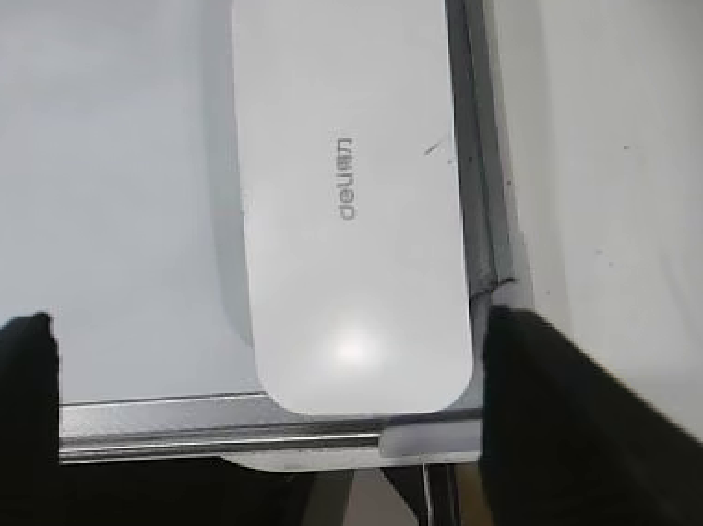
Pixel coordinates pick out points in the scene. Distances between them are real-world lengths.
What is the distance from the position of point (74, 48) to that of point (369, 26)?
0.360 ft

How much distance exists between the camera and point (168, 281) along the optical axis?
30.5 cm

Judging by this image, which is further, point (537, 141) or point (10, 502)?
point (537, 141)

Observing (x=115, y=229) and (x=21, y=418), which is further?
(x=115, y=229)

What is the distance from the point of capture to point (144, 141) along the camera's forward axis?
0.303 m

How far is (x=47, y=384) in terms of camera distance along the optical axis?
0.113 metres

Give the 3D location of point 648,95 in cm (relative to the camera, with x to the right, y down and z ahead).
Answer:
(9.2, -5.3, 28.9)

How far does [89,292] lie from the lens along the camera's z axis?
30.8 centimetres

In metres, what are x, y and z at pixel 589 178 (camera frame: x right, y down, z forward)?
(0.075, -0.027, 0.293)

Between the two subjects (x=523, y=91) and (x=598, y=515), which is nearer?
(x=598, y=515)

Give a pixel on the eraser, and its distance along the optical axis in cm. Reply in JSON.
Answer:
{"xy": [351, 181], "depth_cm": 26.1}

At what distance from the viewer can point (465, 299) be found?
0.853ft

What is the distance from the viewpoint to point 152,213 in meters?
0.304

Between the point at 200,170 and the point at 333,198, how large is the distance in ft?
0.203

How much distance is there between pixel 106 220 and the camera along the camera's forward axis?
1.004 feet

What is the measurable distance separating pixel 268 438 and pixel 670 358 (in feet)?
0.419

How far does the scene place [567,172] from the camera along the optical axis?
0.293 meters

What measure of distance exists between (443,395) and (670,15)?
0.451ft
